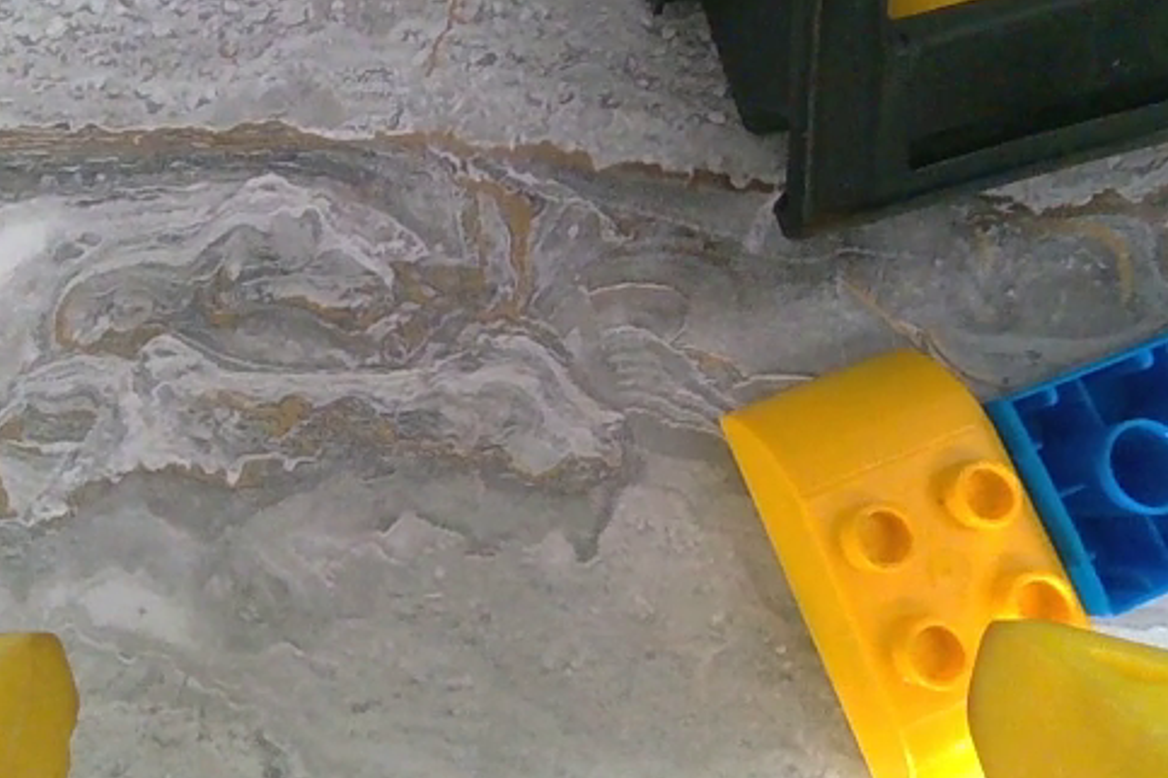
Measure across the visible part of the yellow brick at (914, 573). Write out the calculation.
Actual size ≈ 3.5 cm
Edges: (805, 621), (1036, 522)
Size in the image = sqrt((1036 - 805)^2 + (621 - 522)^2) = 251 px
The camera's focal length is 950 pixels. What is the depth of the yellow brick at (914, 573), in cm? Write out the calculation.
Depth = focal length * actual size / size in the image = 950 * 3.5 / 251 = 13.2 cm
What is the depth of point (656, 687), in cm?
14.3
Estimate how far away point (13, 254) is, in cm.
15.4
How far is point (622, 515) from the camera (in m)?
0.149
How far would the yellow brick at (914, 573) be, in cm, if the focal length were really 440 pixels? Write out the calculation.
Depth = focal length * actual size / size in the image = 440 * 3.5 / 251 = 6.1 cm
